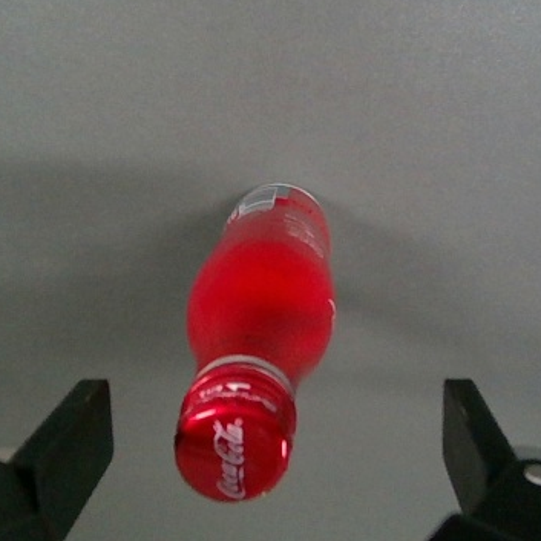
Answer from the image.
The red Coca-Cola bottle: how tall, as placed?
Around 18.8 centimetres

